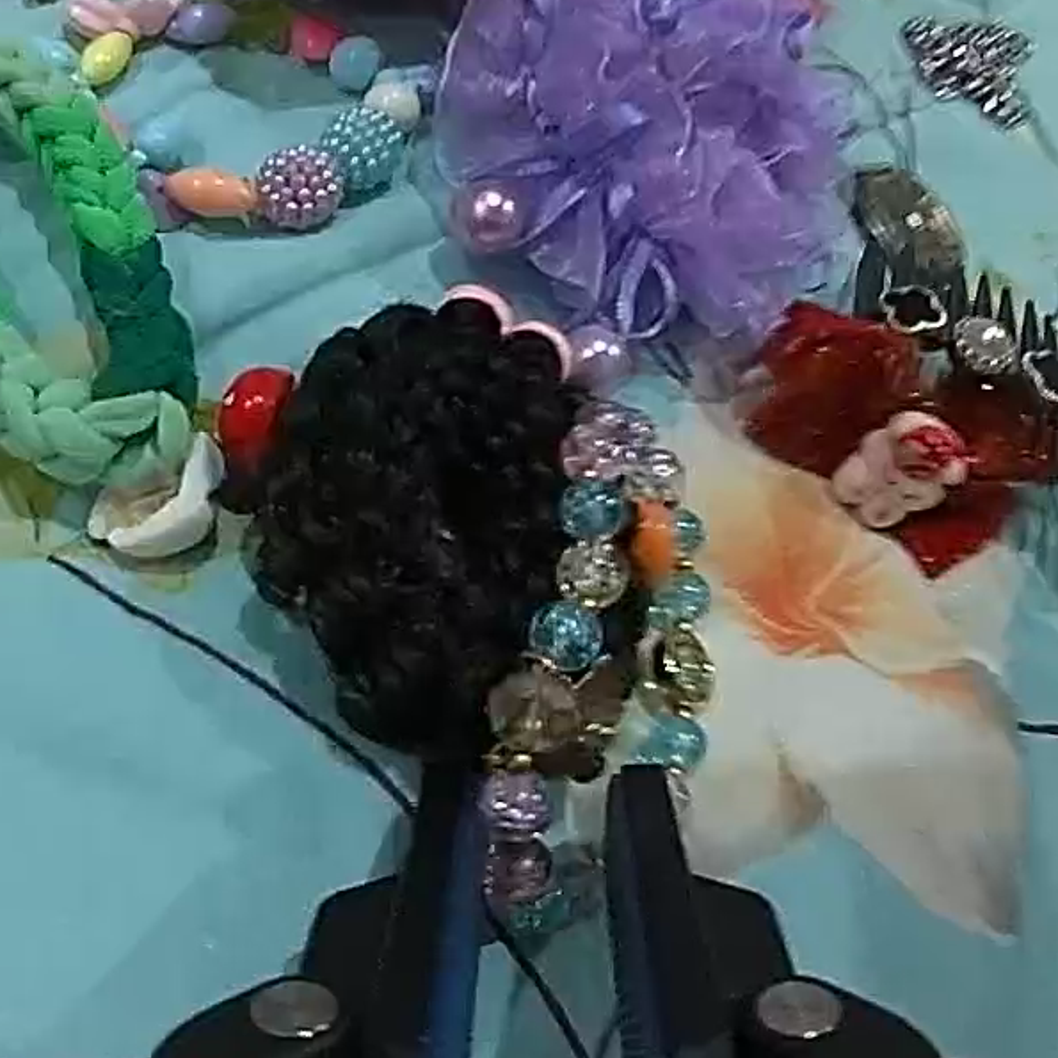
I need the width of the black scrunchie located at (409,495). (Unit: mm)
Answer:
About 36 mm.
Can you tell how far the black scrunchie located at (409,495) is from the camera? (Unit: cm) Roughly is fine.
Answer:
The black scrunchie located at (409,495) sits about 13 cm away.
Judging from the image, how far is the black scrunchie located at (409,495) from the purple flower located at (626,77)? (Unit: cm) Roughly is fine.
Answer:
My estimate is 8 cm.
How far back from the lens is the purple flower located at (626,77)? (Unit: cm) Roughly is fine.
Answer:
16 cm or so.
